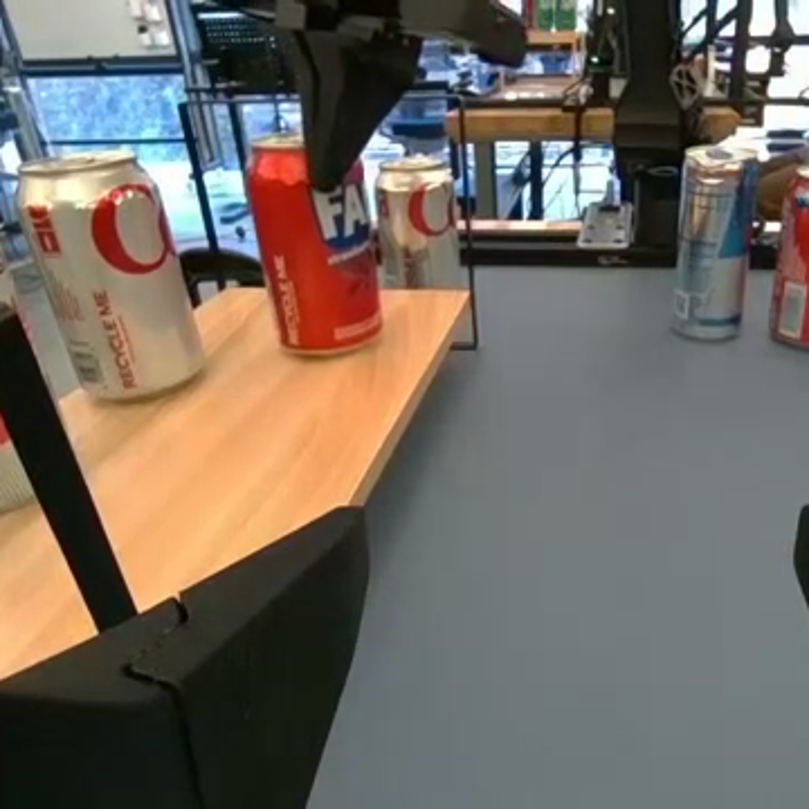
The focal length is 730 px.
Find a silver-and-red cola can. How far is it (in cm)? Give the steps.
Pixel: (91, 201)
Edges: (74, 156), (153, 393)
Apparent span = √((153 - 74)² + (393 - 156)²) = 250 px
True span ≈ 11.9 cm
Distance from the camera = focal length × true span / apparent span = 730 × 11.9 / 250 = 34.7 cm
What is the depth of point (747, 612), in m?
0.30
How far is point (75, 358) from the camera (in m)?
0.37
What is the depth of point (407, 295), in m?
0.53
